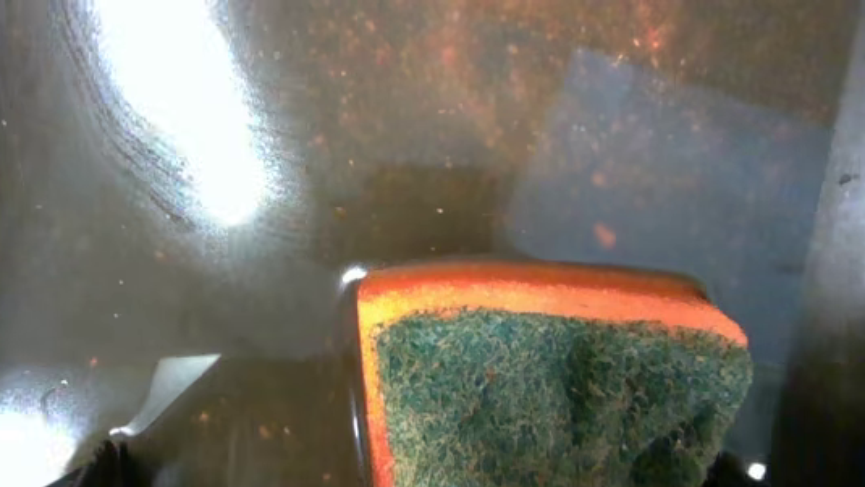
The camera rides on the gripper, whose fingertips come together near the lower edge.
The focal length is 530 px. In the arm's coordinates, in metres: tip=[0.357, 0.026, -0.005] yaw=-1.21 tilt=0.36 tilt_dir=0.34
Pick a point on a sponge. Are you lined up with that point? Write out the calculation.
Sponge: pixel (558, 374)
Going straight down, the gripper lands at: (406, 478)
Error right in the picture ≈ 0.021 m
Error up in the picture ≈ 0.025 m
Picture right, in the arm's axes = (cos(yaw), sin(yaw)) = (cos(-1.21), sin(-1.21)) = (0.353, -0.936)
Picture up, in the arm's axes = (-sin(yaw), cos(yaw)) = (0.936, 0.353)
Move = error right × picture right + error up × picture up = 0.021 × (0.353, -0.936) + 0.025 × (0.936, 0.353) = (0.031, -0.011) m
New position = tip + move = (0.357, 0.026) + (0.031, -0.011) = (0.388, 0.015) m
Length of the move = √(0.031² + (-0.011)²) = 0.033 m
Lined up (within 0.02 m)? 0.033 ≥ 0.02, so no
